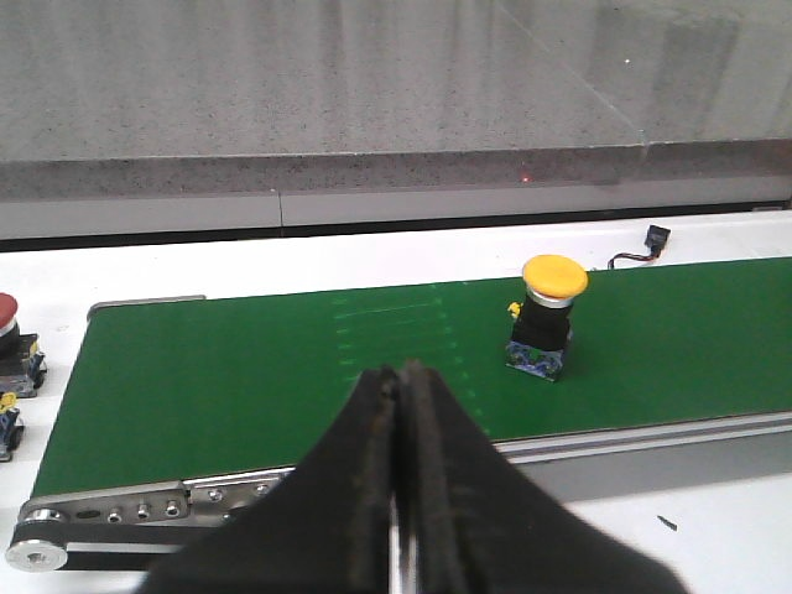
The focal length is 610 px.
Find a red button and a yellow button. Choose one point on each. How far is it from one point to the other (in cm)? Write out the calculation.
Red button: at (9, 306), depth ~ 41.8 cm
Yellow button: at (557, 277), depth ~ 35.9 cm
Offset in the image plane ~ 36.0 cm
Depth offset = 41.8 - 35.9 = 5.9 cm
Total distance = sqrt(offset in the image plane**2 + depth offset**2) = sqrt(36.0**2 + 5.9**2) = 36.5 cm
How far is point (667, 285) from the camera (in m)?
0.472
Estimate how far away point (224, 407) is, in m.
0.362
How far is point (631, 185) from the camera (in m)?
0.666
